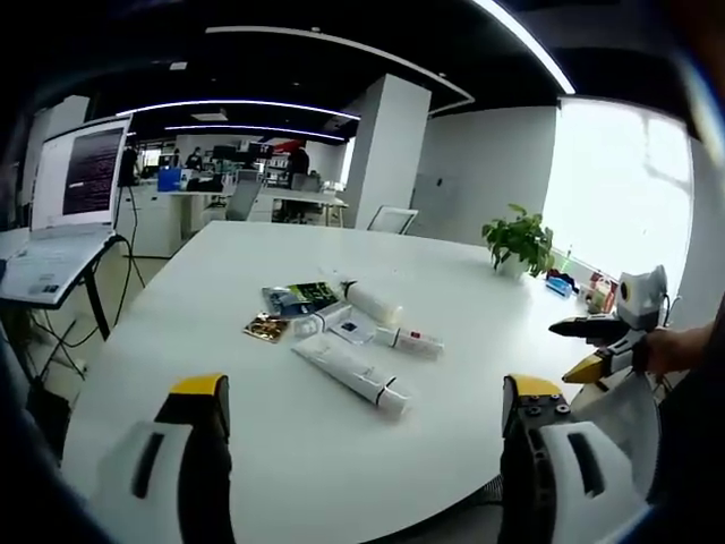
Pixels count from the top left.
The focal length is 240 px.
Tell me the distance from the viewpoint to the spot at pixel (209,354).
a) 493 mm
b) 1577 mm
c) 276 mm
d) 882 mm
c

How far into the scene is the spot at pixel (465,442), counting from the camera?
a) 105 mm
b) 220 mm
b

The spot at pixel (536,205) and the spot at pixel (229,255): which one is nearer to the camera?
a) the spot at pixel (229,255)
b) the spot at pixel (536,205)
a

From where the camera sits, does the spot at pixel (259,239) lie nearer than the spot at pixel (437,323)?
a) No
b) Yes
a

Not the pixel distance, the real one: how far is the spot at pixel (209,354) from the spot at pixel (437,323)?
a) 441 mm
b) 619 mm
a

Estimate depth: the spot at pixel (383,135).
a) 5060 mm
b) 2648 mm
b

